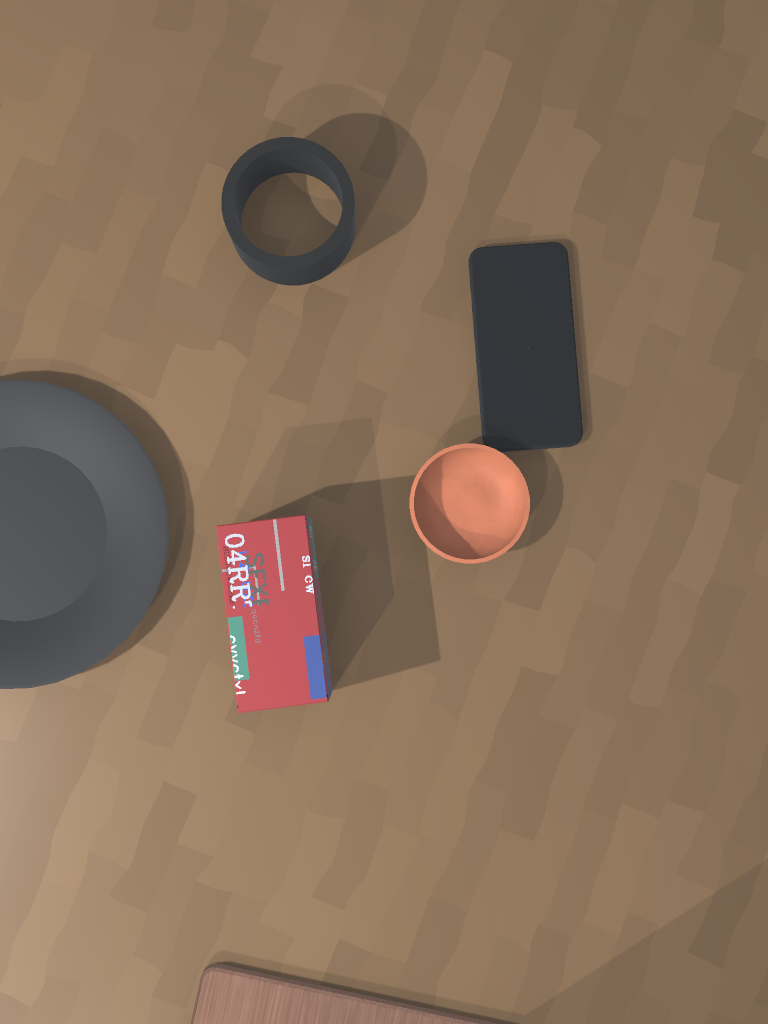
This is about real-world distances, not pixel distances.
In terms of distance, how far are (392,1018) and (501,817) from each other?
15.8 cm

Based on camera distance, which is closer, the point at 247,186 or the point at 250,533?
the point at 250,533

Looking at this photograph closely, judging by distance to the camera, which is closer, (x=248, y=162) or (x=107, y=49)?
(x=248, y=162)

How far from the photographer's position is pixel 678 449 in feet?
2.74

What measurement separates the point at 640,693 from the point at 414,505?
0.21 metres

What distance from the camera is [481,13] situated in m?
0.85

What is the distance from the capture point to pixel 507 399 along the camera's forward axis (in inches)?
32.60

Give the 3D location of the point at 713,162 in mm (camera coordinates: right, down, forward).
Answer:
(244, -258, 847)

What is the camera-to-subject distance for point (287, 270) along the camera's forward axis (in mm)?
798

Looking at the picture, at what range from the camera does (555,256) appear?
834mm

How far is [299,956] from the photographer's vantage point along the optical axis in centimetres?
81.5

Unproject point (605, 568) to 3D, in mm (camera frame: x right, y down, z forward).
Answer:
(161, 41, 831)

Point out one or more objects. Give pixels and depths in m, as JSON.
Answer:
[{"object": "phone", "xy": [525, 347], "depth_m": 0.830}]

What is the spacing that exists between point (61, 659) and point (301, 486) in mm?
210

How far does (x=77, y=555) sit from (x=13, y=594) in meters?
0.05

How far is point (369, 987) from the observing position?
0.81 metres

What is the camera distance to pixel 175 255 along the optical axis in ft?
2.76
